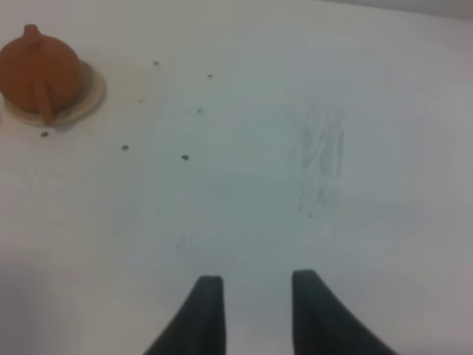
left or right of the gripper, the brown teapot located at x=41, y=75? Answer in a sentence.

In the photo, the brown teapot located at x=41, y=75 is found to the left of the gripper.

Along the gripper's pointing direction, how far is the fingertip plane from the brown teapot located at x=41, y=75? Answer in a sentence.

Counting only the direction the gripper points, the brown teapot located at x=41, y=75 is ahead of the jaw tips by 360 millimetres.

